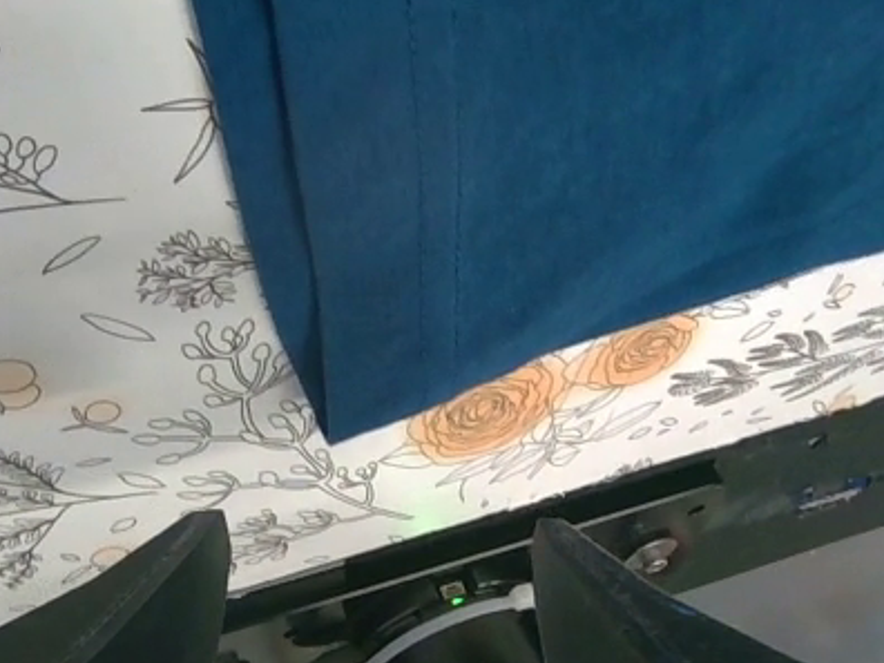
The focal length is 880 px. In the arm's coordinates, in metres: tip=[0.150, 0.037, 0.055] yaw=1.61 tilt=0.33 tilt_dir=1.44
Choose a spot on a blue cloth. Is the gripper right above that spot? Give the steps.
Blue cloth: pixel (539, 117)
Going straight down, the gripper lands at: (316, 373)
Offset right in the picture ≈ 0.039 m
Offset up in the picture ≈ 0.050 m
Picture right, in the arm's axes = (cos(yaw), sin(yaw)) = (cos(1.61), sin(1.61)) = (-0.039, 0.999)
Picture up, in the arm's axes = (-sin(yaw), cos(yaw)) = (-0.999, -0.039)
Move = offset right * picture right + offset up * picture up = 0.039 * (-0.039, 0.999) + 0.050 * (-0.999, -0.039) = (-0.051, 0.037) m
Goal = tip + move = (0.150, 0.037) + (-0.051, 0.037) = (0.099, 0.074) m
Distance to move = sqrt((-0.051)^2 + 0.037^2) = 0.063 m
Lined up (within 0.02 m)? 0.063 >= 0.02, so no
